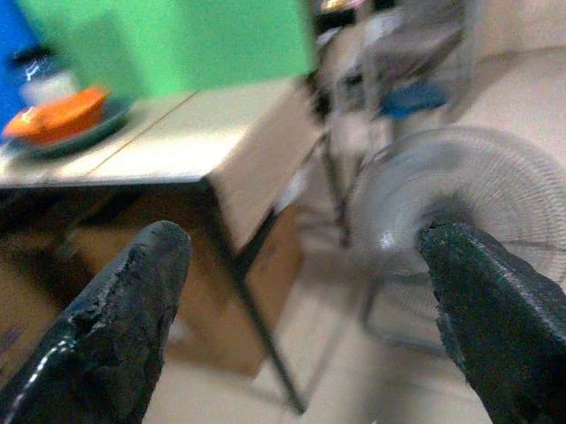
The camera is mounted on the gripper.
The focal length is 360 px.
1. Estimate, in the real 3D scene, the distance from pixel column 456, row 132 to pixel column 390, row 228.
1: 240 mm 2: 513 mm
1
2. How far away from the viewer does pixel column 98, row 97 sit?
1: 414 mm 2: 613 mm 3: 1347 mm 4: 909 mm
2
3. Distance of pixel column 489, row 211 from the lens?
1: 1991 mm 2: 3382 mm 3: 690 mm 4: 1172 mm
3
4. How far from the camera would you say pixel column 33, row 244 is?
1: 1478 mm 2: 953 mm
2
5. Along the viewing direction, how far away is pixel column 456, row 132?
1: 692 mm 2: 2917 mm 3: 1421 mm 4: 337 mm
1
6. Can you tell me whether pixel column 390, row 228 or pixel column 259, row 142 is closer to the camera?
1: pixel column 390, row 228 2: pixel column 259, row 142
2
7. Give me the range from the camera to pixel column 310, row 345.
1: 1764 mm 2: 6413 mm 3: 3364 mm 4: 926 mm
4
